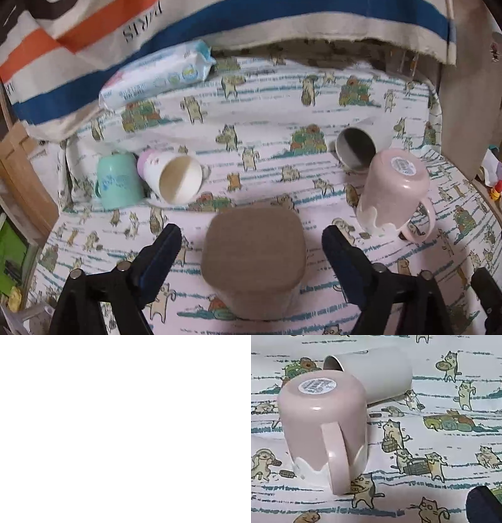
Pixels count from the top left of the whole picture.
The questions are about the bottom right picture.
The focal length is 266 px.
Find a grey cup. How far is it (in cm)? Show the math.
Pixel: (379, 374)
Edge pixels: (364, 351), (373, 403)
Apparent size = √((373 - 364)² + (403 - 351)²) = 53 px
Real size ≈ 7.2 cm
Distance = focal length × real size / apparent size = 266 × 7.2 / 53 = 36.1 cm
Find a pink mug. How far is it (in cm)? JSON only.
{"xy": [325, 431], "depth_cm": 21.0}
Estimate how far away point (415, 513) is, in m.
0.220
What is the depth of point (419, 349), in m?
0.416
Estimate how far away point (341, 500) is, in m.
0.234
